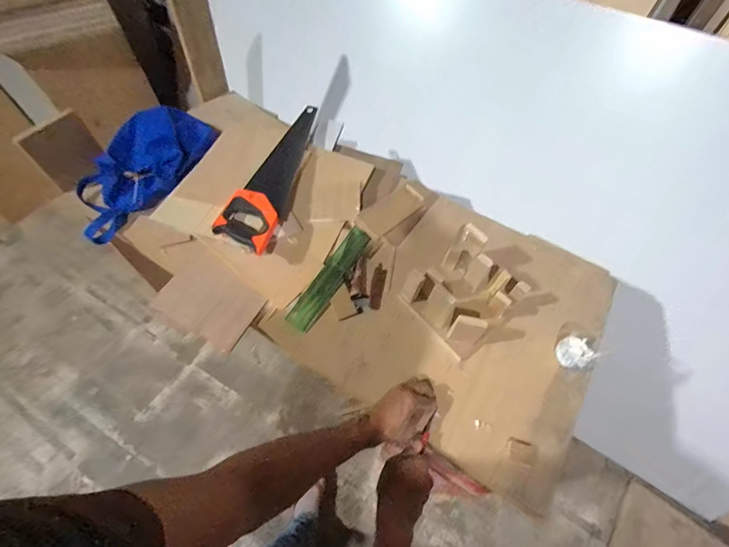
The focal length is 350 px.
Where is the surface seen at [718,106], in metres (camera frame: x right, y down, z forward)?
(1.019, -0.482, 1.002)

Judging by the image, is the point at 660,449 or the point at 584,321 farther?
the point at 660,449

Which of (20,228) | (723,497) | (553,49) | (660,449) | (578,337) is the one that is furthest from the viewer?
(20,228)

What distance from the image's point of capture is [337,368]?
0.649 meters

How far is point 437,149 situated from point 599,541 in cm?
140.2

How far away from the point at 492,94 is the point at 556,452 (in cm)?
105.2

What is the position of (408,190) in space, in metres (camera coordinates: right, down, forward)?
(0.105, -0.200, 0.835)

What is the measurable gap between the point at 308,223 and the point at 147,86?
1.092 meters

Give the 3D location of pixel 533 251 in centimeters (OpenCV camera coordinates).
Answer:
(39.0, -5.1, 80.0)

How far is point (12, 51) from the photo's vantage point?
0.865 meters

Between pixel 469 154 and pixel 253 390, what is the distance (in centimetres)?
119.2

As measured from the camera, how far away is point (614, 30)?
0.946 meters

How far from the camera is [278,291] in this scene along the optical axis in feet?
2.251

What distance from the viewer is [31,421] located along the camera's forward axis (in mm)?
1274

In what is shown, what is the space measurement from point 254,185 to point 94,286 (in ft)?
3.865

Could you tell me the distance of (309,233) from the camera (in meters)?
0.738

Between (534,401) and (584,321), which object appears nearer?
(534,401)

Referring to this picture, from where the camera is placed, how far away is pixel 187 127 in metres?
0.749

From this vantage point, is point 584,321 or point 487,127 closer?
point 584,321

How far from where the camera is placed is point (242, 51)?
111.8 centimetres

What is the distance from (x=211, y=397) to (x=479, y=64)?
4.849 ft

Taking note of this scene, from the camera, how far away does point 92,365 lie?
51.51 inches

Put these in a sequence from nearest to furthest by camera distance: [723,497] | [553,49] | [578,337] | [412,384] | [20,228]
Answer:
[412,384] < [578,337] < [553,49] < [723,497] < [20,228]
